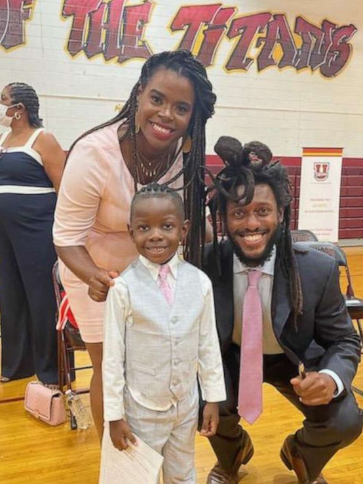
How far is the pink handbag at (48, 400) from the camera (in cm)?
271.5
